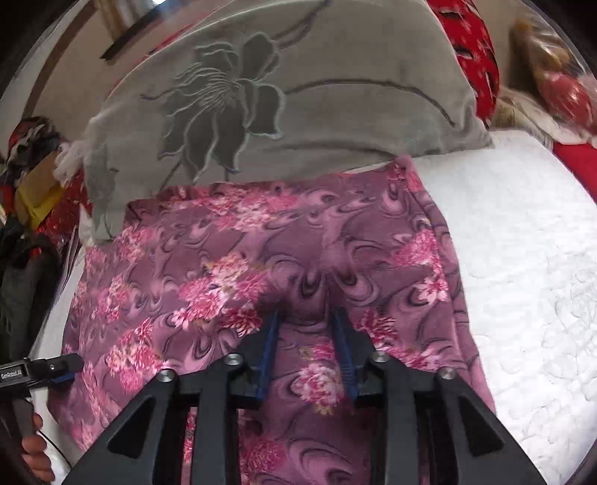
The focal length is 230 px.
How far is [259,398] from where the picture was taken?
0.07 m

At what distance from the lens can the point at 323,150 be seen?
208 mm

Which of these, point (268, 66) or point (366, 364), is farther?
point (268, 66)

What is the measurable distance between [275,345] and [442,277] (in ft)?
0.31

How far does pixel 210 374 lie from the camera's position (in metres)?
0.07

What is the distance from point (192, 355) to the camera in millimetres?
119

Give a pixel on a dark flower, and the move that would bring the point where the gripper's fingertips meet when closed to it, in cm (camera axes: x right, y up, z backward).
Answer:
(261, 93), offset (-4.1, 19.3, -5.5)

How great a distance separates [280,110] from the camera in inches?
7.49

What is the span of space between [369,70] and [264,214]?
0.554 ft

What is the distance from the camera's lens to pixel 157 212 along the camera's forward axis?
227 mm

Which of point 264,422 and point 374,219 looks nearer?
point 264,422

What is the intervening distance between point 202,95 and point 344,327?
0.845 feet

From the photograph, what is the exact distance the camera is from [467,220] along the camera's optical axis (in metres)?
0.14

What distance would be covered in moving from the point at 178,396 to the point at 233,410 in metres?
0.02

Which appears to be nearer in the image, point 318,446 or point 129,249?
point 318,446

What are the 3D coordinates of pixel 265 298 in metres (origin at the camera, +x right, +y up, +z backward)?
(-0.021, -0.026, -0.131)

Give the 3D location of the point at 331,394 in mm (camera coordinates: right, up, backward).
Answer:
(13, -63, -88)

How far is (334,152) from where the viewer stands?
0.21 m
